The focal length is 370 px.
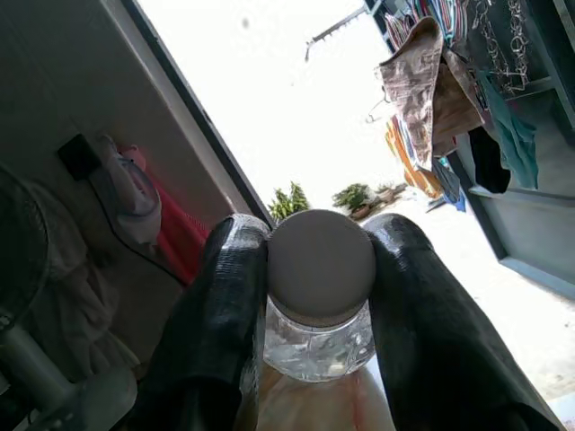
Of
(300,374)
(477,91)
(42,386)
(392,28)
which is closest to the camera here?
(300,374)

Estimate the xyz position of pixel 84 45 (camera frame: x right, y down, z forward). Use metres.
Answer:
(-0.453, -0.373, 0.796)

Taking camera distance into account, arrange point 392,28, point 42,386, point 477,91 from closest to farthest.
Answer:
point 42,386 → point 477,91 → point 392,28

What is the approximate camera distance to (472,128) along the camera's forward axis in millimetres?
1062

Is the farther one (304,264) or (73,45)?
(73,45)

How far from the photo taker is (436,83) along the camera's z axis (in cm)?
105.5

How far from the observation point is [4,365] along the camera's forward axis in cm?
74.5

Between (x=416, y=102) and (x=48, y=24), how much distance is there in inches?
38.61

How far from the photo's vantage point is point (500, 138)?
1048 millimetres

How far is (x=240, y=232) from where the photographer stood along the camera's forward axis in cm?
8.7

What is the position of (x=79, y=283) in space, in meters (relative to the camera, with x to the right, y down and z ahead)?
(-0.503, 0.164, 0.863)

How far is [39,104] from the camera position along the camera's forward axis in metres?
0.814

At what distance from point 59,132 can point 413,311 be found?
95.5 cm

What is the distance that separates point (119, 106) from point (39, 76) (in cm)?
19.0

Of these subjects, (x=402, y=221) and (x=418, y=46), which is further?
(x=418, y=46)

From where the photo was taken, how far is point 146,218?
2.779 ft

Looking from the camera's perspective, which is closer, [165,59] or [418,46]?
[165,59]

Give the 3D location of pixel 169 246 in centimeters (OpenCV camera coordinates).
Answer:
(-29.6, 7.8, 89.1)

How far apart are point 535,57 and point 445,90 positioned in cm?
22.5

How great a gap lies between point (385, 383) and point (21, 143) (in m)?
1.000

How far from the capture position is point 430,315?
62 mm

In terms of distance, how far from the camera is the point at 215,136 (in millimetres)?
875

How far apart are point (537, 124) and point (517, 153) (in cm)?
9.3
